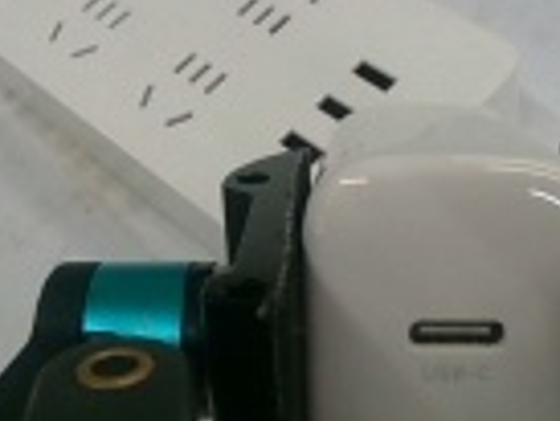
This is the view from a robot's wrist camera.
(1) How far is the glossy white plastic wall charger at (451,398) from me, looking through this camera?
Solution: That's 9.5 centimeters.
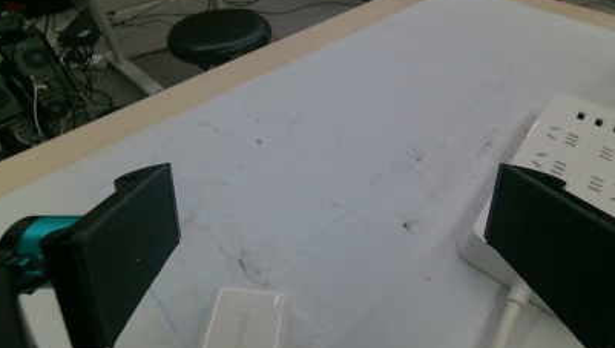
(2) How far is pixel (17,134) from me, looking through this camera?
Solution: That's 108.6 centimeters.
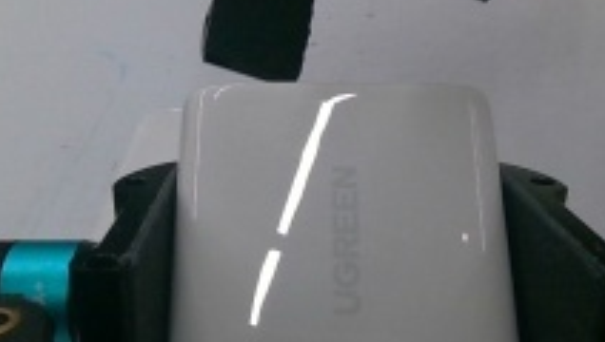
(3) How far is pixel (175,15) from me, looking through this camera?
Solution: That's 37.5 centimeters.
